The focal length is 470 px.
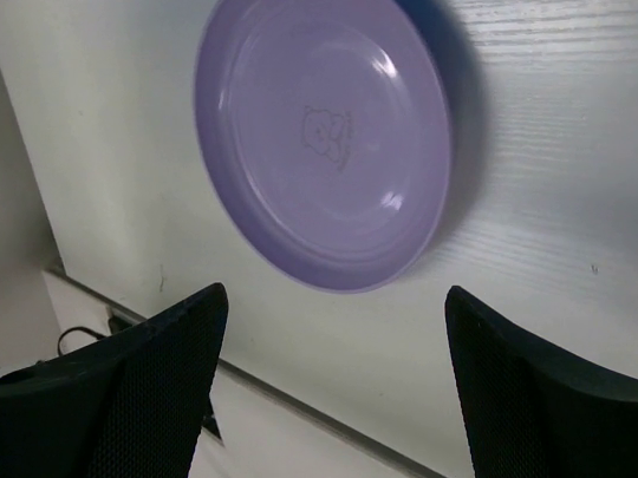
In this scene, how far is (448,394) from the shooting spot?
308 mm

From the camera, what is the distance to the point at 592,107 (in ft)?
0.640

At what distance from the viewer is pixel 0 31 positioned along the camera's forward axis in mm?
558

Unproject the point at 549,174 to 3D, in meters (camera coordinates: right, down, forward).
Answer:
(0.112, -0.032, 0.217)

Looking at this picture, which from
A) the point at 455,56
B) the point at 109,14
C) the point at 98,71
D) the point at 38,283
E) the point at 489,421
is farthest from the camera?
the point at 38,283

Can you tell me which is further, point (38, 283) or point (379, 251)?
point (38, 283)

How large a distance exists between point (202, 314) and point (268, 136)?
8.63 inches

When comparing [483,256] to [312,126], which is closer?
[483,256]

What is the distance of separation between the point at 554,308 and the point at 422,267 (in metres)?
0.080

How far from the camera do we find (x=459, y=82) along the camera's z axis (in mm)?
231

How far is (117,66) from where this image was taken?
1.401ft

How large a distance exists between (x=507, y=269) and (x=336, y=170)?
12.2cm

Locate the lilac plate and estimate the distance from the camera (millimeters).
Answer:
(325, 120), 290 millimeters

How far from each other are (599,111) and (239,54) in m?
0.223

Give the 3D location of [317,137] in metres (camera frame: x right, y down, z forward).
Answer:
(-0.001, -0.065, 0.299)

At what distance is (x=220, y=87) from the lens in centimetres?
32.8

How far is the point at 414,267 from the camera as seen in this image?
28.9 centimetres

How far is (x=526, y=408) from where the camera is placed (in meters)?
0.076
